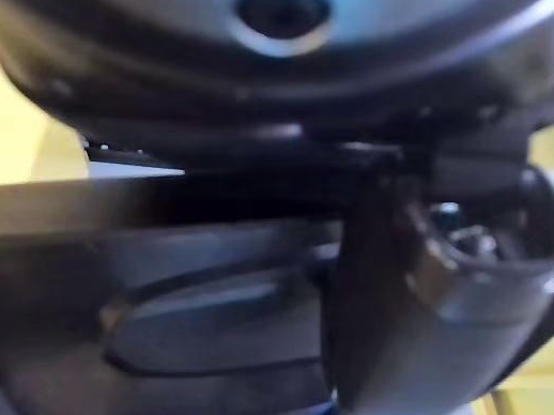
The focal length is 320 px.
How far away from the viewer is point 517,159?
0.056 metres

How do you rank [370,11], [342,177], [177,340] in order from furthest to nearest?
[177,340] → [342,177] → [370,11]

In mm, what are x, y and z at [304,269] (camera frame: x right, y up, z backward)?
(9, -19, -99)

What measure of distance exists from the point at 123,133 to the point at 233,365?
0.089 m

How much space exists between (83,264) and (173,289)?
0.031m

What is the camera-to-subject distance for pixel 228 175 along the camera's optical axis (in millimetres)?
90

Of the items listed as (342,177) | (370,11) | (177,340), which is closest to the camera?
(370,11)

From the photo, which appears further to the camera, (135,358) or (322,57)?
(135,358)

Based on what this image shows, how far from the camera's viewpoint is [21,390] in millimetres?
119

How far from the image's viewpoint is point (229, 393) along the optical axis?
11.9 cm

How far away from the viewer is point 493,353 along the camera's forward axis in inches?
2.27

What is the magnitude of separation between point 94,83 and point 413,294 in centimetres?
6.4

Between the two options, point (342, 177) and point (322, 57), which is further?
point (342, 177)

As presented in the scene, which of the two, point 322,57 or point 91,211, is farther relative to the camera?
point 91,211

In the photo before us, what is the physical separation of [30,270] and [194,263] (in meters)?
0.056

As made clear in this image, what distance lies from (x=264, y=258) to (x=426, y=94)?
0.200 ft

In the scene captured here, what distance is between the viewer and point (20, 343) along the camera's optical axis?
11.7 centimetres

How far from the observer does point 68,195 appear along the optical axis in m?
0.102

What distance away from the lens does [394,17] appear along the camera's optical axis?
2.10 inches

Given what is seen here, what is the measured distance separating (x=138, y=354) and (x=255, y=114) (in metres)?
0.107

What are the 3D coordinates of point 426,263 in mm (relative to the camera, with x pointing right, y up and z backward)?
(24, -9, -50)

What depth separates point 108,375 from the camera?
127 mm

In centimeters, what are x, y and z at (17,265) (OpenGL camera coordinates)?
(-8.3, -1.9, -10.3)
